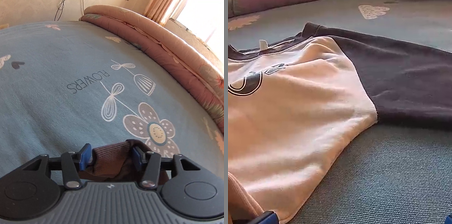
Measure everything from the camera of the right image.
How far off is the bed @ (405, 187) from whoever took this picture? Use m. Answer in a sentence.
The range from the camera to the bed @ (405, 187) is 0.168 meters.
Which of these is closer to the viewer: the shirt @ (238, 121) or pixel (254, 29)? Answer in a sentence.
Of the shirt @ (238, 121) and pixel (254, 29), the lower depth value goes to the shirt @ (238, 121).
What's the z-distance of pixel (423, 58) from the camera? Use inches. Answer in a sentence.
From the viewpoint of this photo, pixel (423, 58) is 12.7 inches away.
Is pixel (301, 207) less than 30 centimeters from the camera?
yes
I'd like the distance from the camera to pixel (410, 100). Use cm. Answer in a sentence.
Looking through the camera, pixel (410, 100) is about 24.1 centimeters away.
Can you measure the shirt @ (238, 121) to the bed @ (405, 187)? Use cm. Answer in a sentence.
The straight-line distance between the shirt @ (238, 121) and the bed @ (405, 187) is 14.4 centimeters.
